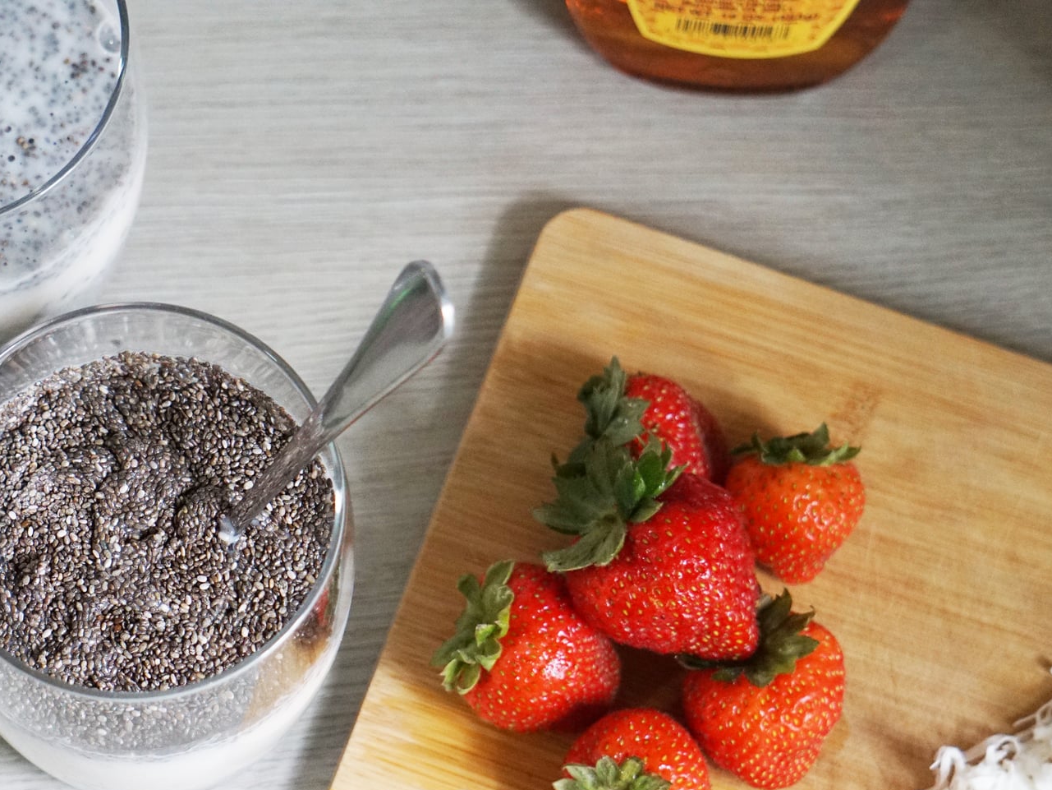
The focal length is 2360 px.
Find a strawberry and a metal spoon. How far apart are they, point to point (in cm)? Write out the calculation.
Strawberry: pixel (654, 555), depth ≈ 48.4 cm
Metal spoon: pixel (360, 385), depth ≈ 44.9 cm
Gap across the image ≈ 7.0 cm
Depth gap = 48.4 - 44.9 = 3.5 cm
Total distance = sqrt(gap across the image^2 + depth gap^2) = sqrt(7.0^2 + 3.5^2) = 7.8 cm
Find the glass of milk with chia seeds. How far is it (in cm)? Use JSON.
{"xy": [117, 560], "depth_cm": 47.2}
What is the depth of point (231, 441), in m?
0.485
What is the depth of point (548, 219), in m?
0.560
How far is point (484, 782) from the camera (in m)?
0.510
